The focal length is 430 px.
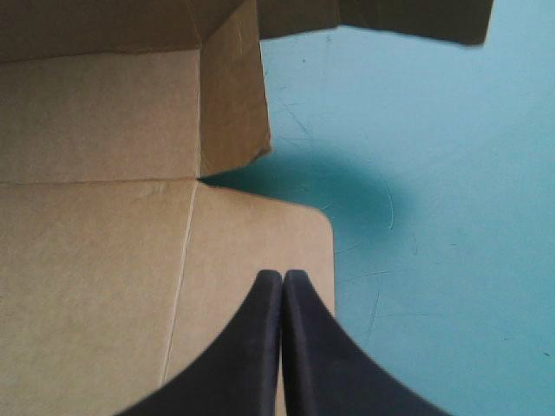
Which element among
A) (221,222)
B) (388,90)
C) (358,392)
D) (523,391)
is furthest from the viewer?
(388,90)

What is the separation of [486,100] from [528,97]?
0.035m

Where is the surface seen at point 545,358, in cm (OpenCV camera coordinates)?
(15.4, 9.8, 24.8)

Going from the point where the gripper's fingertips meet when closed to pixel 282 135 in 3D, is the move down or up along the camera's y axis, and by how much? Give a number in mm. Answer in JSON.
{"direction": "up", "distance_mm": 75}

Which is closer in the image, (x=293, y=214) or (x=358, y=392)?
(x=358, y=392)

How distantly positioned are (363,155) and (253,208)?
0.317ft

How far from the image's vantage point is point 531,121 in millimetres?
341

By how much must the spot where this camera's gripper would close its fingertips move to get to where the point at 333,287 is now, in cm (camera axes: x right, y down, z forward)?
(3.5, 3.2, 15.4)

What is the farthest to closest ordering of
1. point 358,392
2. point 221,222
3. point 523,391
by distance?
point 221,222 > point 523,391 > point 358,392

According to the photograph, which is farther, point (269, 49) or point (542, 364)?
point (269, 49)

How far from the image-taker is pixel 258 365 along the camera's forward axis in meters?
0.073

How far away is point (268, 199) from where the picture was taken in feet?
1.025

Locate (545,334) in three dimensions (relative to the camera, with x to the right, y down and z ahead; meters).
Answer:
(0.159, 0.087, 0.255)

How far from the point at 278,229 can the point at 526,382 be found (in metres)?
0.170

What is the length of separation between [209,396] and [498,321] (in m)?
0.249

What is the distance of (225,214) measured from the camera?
30.5 cm

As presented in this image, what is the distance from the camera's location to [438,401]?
240mm

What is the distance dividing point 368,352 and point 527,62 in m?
0.290

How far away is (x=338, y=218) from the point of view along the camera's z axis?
305 millimetres

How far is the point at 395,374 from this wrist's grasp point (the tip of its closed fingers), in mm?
161

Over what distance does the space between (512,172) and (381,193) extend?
0.321ft

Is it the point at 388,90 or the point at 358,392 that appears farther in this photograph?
the point at 388,90

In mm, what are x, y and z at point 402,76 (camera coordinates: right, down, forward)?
(110, -97, 377)

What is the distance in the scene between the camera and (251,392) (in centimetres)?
6.5

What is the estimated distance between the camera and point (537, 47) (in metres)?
0.386

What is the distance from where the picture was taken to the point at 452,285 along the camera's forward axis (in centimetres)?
27.4

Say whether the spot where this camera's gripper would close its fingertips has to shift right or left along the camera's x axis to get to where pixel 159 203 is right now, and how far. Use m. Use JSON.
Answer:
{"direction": "left", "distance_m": 0.086}
